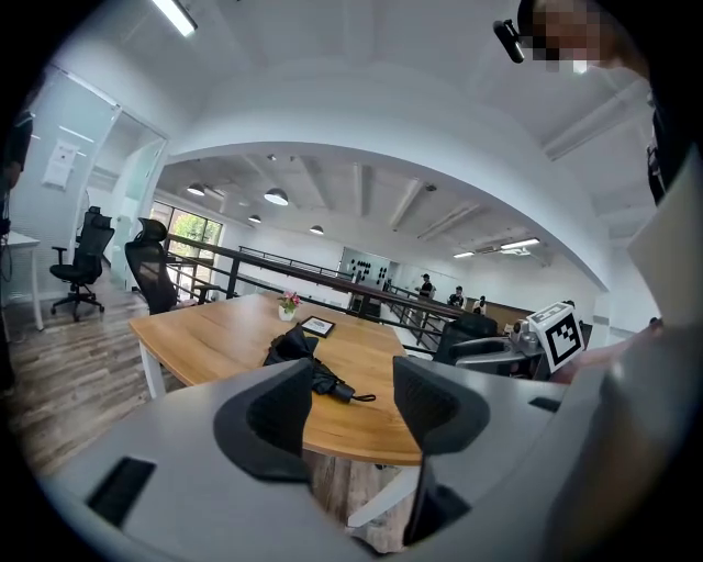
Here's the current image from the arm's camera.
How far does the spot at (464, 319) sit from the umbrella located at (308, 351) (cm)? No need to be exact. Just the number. 128
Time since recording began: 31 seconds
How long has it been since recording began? 31 seconds
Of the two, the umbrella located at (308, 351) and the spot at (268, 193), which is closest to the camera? umbrella located at (308, 351)
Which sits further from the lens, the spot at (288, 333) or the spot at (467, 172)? spot at (467, 172)
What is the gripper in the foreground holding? The gripper isn't holding anything; its jaws are open.
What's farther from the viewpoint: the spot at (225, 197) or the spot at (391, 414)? spot at (225, 197)
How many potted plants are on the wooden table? One potted plant
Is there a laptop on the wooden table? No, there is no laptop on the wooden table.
